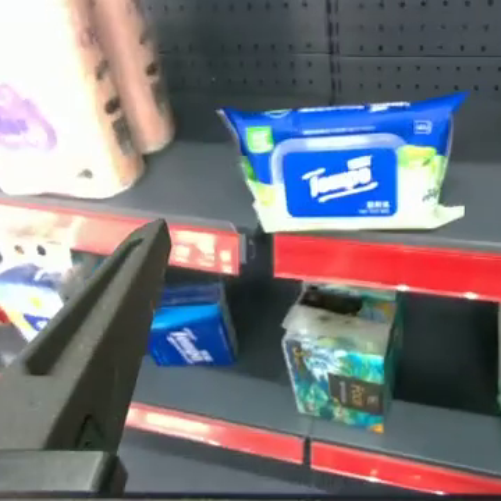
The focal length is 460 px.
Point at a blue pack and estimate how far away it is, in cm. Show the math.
Pixel: (348, 164)
Opposite edges: (244, 174), (446, 161)
Apparent size = √((446 - 244)² + (174 - 161)²) = 202 px
Actual size ≈ 17.1 cm
Distance = focal length · actual size / apparent size = 460 · 17.1 / 202 = 38.9 cm
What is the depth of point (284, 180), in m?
0.389
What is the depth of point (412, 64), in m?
0.577
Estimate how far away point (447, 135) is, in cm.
36.9
